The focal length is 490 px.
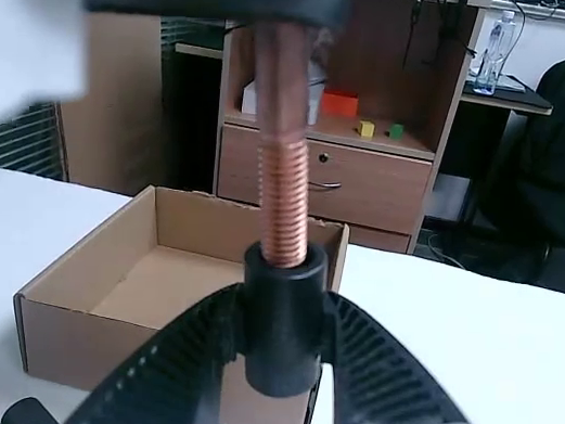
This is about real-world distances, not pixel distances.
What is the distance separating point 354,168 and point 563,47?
1.195m

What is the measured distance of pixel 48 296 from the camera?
0.931 feet

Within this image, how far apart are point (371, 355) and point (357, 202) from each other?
119.6 centimetres

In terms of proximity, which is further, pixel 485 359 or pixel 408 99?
pixel 408 99

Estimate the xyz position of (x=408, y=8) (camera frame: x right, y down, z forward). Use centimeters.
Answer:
(35.7, -57.7, 139.7)

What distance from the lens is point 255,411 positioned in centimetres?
25.6

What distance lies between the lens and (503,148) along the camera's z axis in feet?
5.881

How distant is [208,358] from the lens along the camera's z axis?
107 mm

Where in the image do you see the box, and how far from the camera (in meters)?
(73, 336), 0.257 meters

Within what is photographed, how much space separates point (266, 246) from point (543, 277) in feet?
6.257

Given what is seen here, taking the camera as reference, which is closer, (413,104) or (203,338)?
(203,338)

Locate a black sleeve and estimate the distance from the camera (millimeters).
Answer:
(284, 315), 124 millimeters

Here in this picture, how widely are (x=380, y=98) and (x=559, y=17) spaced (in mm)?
880

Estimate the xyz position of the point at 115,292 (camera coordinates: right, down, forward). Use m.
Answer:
(-0.119, 0.057, 0.352)

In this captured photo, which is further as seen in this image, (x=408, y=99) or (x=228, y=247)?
(x=408, y=99)

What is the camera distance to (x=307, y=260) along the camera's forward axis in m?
0.126

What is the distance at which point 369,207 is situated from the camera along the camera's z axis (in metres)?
1.289

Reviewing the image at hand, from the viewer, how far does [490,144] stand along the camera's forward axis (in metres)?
1.803

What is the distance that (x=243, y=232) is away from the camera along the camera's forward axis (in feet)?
1.328
